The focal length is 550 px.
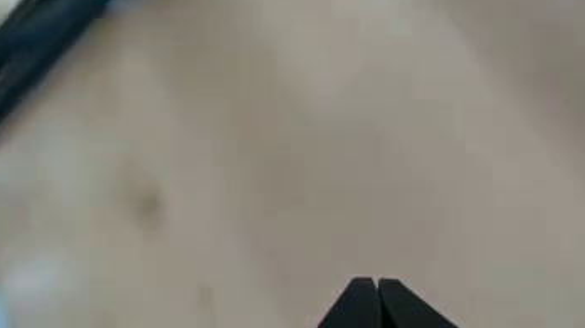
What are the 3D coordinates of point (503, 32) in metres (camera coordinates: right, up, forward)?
(0.126, 0.078, 0.325)

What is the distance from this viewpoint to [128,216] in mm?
443

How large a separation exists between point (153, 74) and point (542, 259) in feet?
1.09

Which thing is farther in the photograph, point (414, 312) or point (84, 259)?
point (84, 259)

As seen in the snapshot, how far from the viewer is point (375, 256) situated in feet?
1.08

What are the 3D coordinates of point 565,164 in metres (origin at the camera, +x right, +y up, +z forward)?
(0.149, 0.000, 0.288)

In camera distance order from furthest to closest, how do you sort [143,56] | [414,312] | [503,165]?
[143,56], [503,165], [414,312]

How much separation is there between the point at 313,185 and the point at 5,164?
1.100ft

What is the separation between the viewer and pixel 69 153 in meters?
0.50

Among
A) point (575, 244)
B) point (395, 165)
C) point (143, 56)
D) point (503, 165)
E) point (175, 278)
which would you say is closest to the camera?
point (575, 244)

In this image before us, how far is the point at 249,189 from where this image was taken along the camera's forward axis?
15.33 inches

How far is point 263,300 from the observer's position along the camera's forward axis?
1.185 feet

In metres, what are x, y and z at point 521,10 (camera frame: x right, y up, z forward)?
(0.136, 0.090, 0.322)

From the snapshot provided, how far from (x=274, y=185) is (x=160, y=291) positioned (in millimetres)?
121

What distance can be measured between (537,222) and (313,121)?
0.524 feet

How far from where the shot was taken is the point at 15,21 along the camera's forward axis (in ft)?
1.73

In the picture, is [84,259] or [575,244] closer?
[575,244]

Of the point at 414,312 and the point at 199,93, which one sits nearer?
the point at 414,312

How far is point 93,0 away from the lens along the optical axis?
510 mm

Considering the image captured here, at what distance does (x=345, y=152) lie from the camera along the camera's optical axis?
0.36 metres

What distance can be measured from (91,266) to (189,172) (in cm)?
11.8

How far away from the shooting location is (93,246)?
0.45 metres

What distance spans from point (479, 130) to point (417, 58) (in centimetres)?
6.5
